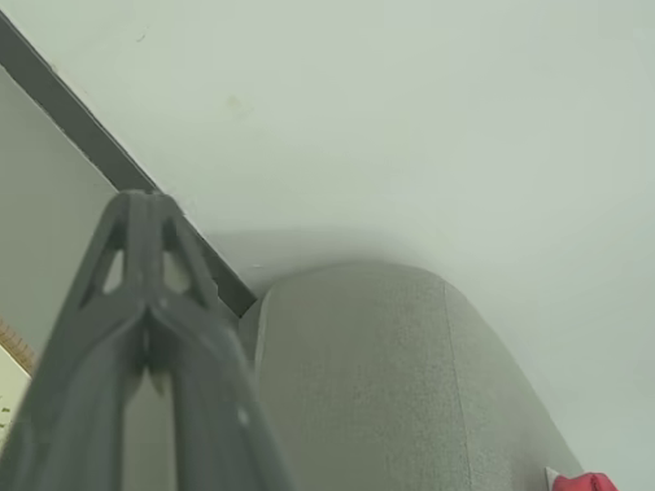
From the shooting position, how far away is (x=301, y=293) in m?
0.838

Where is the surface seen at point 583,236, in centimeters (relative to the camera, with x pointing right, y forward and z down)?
(28.3, 82.9, -1.3)

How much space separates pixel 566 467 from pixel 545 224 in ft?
0.886

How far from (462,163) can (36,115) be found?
50.1cm

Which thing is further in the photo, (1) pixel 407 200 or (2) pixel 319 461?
(1) pixel 407 200

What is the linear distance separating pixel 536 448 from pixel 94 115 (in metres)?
0.612

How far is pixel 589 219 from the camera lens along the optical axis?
0.812m

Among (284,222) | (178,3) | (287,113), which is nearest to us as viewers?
(178,3)

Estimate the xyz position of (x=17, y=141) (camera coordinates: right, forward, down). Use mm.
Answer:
(-354, 672, -119)

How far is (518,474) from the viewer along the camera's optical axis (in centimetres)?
68.2

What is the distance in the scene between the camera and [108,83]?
70.0cm

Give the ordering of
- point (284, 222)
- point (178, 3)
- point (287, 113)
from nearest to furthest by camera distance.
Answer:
point (178, 3), point (287, 113), point (284, 222)

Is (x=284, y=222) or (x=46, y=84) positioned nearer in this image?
(x=46, y=84)

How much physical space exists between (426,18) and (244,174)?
27.7 cm

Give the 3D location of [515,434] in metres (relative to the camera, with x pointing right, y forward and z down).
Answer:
(0.180, 0.720, 0.188)

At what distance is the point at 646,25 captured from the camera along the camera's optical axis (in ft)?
2.117

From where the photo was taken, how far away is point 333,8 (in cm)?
63.6

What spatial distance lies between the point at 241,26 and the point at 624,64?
0.362 metres

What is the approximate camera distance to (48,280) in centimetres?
66.0

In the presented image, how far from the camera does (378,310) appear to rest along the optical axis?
77.4cm

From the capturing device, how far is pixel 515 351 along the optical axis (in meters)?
0.981

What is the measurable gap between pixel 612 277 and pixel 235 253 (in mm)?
455

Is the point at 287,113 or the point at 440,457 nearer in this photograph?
the point at 440,457
